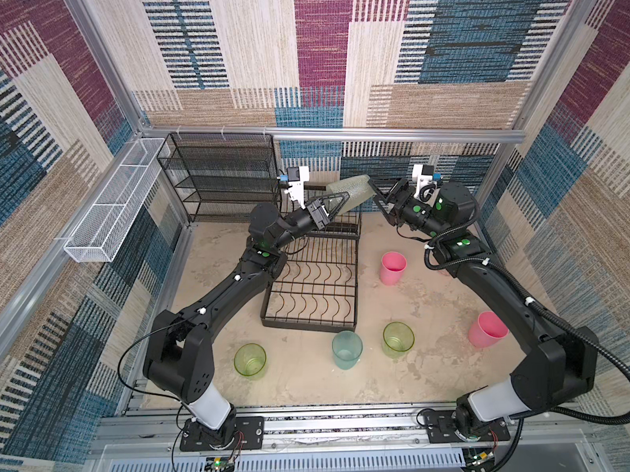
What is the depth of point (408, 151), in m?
1.068
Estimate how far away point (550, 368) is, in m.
0.418
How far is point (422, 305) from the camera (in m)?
0.978
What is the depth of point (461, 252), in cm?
56.8
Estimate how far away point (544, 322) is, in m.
0.453
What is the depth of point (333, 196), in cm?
66.8
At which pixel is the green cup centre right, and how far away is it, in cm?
(398, 337), 89.7 cm
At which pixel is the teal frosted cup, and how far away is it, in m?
(348, 348), 0.862 m
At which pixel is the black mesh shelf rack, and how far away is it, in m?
(220, 177), 1.128 m
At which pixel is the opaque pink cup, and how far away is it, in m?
(392, 269), 0.943 m
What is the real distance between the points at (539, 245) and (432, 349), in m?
0.455
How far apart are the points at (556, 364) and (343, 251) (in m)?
0.732
